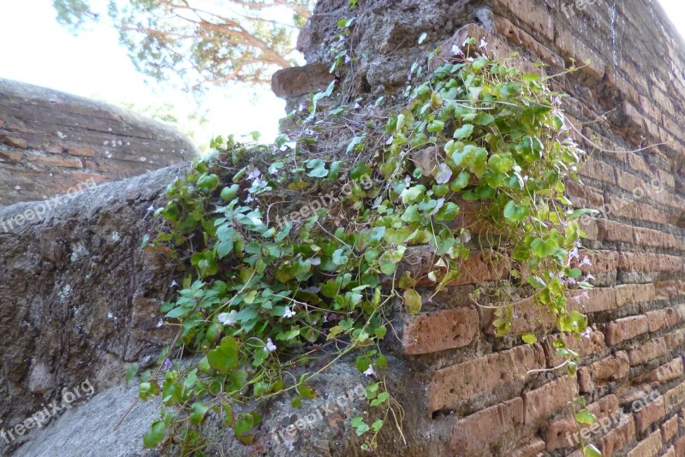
Checking: how far is the red brick at [482, 376] from my camera right now in centimetres?
Answer: In this image, the depth of the red brick at [482, 376] is roughly 88.8 centimetres.
